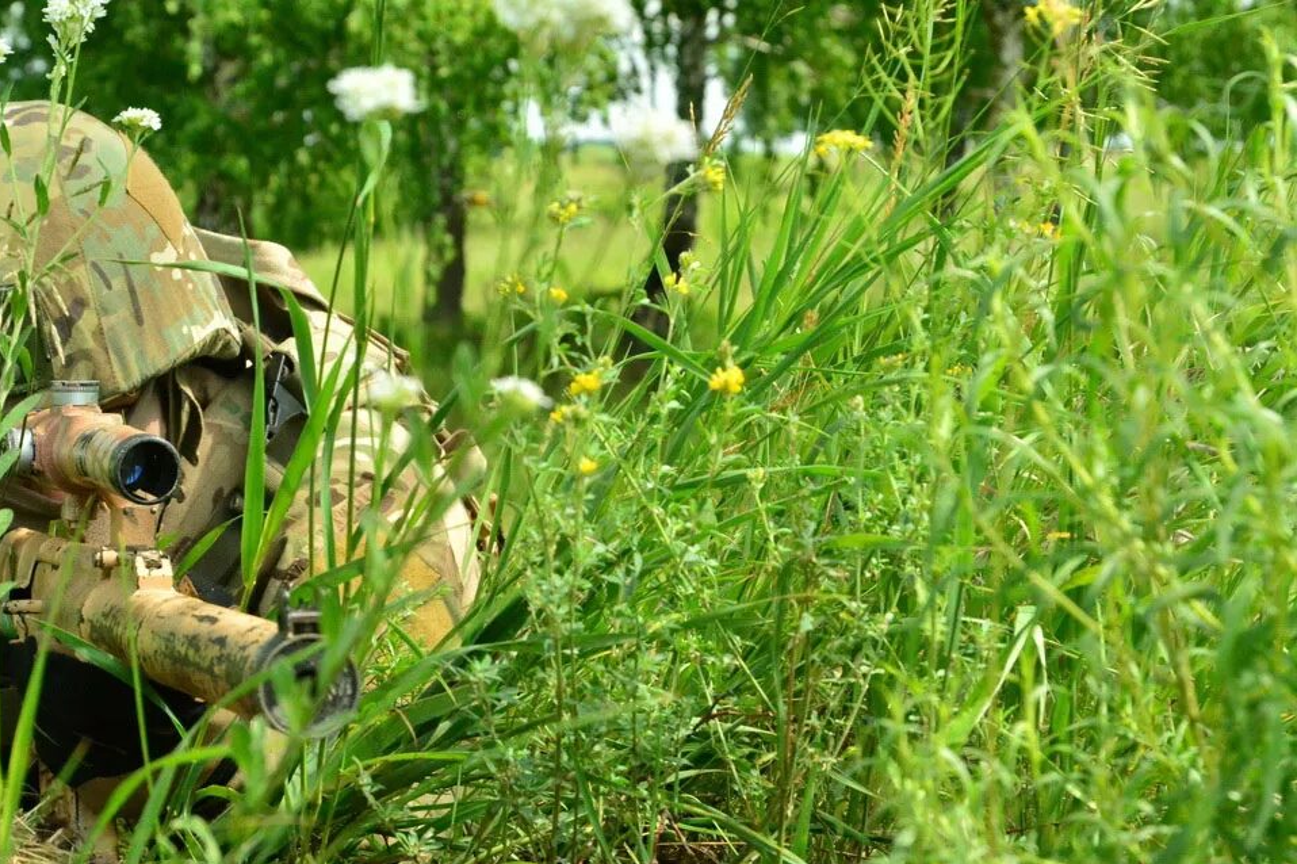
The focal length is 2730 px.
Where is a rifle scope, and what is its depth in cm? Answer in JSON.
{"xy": [94, 450], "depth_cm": 172.3}
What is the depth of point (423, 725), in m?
1.77
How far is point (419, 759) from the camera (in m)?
1.73
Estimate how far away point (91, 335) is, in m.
2.02
